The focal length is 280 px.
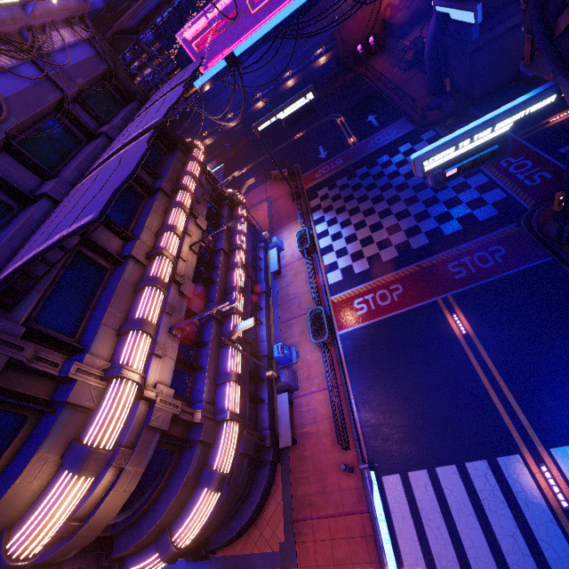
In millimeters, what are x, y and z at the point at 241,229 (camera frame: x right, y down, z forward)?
(-2847, -3610, 18781)

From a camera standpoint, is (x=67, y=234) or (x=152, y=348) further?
(x=152, y=348)

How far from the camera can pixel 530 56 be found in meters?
6.89

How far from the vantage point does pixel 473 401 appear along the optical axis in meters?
11.3

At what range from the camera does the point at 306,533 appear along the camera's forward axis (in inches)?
452

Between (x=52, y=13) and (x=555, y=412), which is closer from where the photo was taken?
(x=555, y=412)

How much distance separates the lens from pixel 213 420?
35.5 feet

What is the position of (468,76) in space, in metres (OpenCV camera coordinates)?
(13.51, -15.28, 20.94)

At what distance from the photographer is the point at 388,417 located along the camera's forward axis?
1254cm

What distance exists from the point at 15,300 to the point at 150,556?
9103 mm

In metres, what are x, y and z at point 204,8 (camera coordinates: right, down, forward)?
(-4.74, -16.43, 16.94)

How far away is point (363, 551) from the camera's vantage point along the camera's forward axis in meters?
10.3

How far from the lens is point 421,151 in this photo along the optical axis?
32.7ft

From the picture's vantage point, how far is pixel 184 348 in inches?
484

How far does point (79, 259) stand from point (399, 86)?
3288 cm

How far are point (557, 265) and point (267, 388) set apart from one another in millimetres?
14862

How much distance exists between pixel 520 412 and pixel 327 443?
25.0 ft

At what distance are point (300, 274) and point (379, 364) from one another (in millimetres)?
8698

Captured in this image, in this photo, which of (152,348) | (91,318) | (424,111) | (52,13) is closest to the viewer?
(91,318)

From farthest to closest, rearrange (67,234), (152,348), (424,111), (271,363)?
(424,111)
(271,363)
(152,348)
(67,234)

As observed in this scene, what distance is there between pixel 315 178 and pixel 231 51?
11.9m

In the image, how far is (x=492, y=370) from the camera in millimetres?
11586

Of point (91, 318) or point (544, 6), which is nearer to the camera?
point (544, 6)
